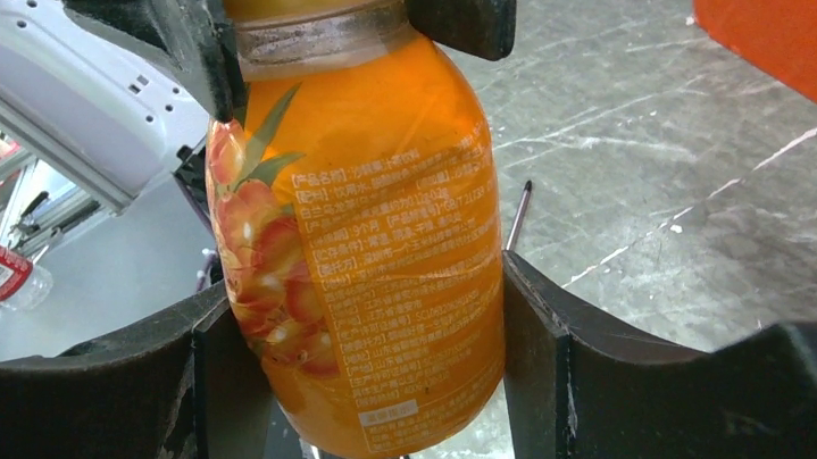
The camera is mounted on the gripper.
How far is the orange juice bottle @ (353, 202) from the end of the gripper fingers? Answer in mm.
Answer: approximately 66 millimetres
